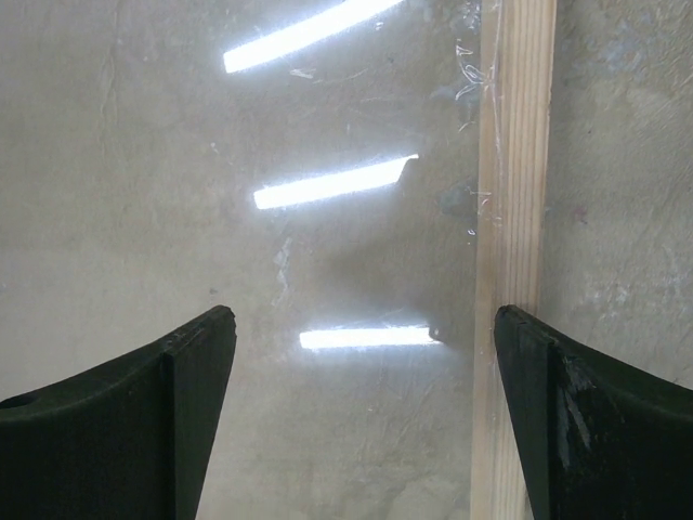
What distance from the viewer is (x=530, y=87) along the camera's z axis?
0.469ft

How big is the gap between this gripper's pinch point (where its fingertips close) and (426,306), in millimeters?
38

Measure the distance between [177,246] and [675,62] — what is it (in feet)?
0.62

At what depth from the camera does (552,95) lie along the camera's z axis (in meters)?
0.15

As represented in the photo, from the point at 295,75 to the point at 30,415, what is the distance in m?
0.14

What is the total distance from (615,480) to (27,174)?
0.803 feet

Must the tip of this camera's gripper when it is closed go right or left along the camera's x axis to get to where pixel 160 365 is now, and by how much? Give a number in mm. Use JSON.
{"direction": "left", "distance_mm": 44}

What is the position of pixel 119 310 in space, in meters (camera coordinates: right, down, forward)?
(-0.105, 0.023, 0.221)

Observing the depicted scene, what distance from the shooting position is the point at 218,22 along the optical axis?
0.17 meters

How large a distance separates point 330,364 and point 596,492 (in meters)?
0.13

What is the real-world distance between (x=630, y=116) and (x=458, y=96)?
54 mm

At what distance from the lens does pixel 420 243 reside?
0.567ft

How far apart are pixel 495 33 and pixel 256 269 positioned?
0.12m

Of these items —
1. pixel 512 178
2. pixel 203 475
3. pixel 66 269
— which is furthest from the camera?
pixel 66 269

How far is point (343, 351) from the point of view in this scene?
194mm

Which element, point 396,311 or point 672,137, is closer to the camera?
point 672,137

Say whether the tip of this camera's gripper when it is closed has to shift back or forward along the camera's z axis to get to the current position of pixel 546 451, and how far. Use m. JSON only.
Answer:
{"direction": "back", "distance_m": 0.045}

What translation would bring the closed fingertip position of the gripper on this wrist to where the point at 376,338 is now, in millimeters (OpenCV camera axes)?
(7, 14, 39)

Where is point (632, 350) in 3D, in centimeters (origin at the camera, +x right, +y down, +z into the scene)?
(10.2, 3.2, 16.1)

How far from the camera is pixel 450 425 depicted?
0.19 metres

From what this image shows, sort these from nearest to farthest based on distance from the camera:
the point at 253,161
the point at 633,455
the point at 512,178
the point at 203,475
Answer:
1. the point at 633,455
2. the point at 203,475
3. the point at 512,178
4. the point at 253,161

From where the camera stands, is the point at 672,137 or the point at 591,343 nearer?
the point at 672,137

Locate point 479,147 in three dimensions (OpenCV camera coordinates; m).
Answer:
(0.045, -0.038, 0.158)

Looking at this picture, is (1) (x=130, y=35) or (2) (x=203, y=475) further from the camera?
(1) (x=130, y=35)

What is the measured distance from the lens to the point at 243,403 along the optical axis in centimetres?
21.6

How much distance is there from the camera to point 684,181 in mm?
143

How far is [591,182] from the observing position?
15.1 centimetres
